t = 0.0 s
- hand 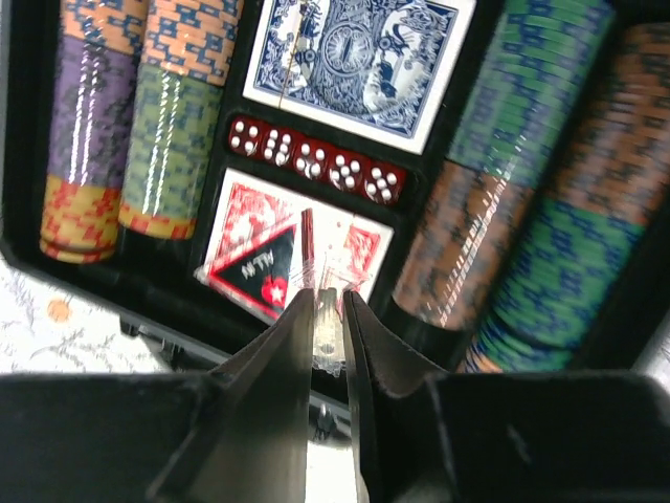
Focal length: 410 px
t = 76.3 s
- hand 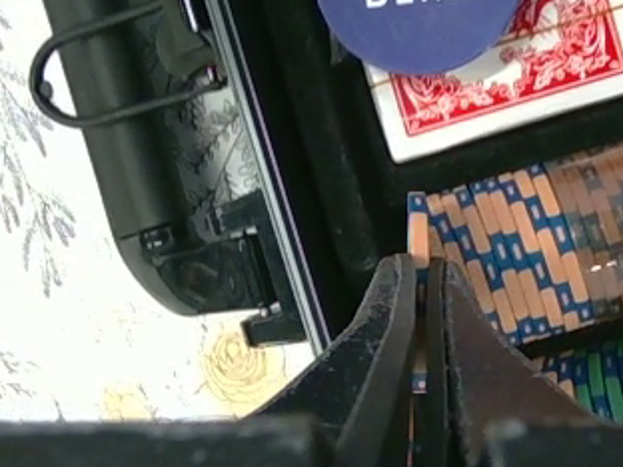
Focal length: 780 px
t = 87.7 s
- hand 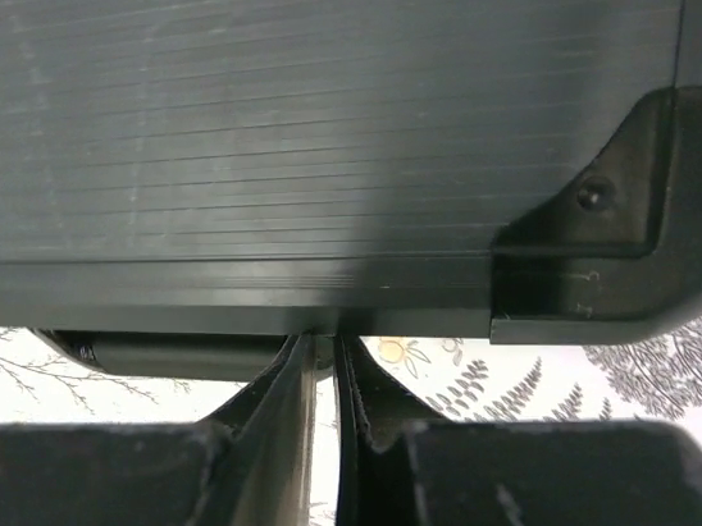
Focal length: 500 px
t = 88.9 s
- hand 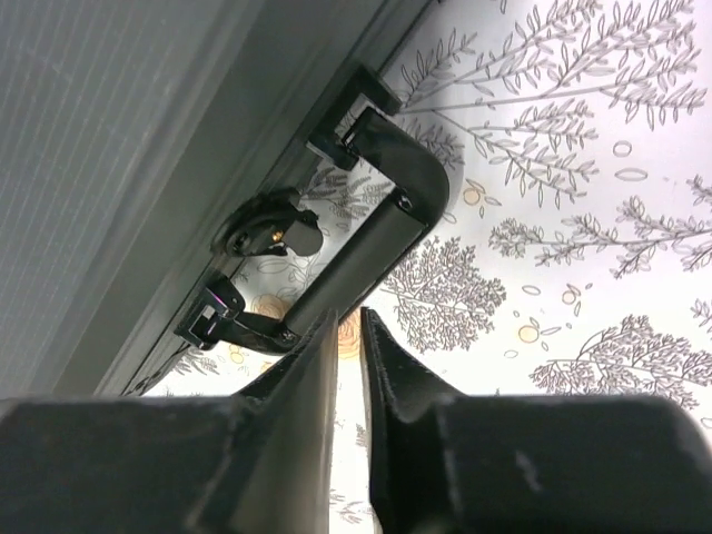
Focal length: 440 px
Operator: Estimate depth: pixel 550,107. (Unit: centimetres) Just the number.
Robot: 18
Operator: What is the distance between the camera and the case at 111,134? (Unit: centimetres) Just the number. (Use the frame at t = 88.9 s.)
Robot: 13
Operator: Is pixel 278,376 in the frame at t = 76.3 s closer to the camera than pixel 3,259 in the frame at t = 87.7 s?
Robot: No
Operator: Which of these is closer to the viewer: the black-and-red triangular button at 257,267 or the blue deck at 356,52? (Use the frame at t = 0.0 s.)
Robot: blue deck
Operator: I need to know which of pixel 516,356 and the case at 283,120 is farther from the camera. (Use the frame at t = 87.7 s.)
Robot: pixel 516,356
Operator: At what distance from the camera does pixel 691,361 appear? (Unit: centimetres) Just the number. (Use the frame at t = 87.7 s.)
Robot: 19
